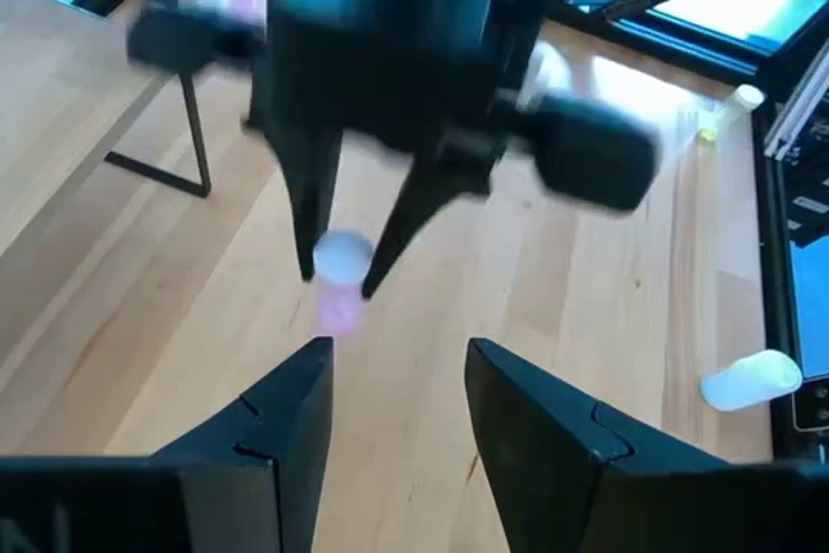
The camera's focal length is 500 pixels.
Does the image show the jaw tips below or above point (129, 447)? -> Above
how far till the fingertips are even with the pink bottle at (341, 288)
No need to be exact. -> 4 inches
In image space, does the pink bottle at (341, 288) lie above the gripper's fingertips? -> Yes
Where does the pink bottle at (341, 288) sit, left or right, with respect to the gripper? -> Left
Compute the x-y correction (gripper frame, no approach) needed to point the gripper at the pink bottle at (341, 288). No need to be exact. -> Left: 1 inch, then down: 1 inch
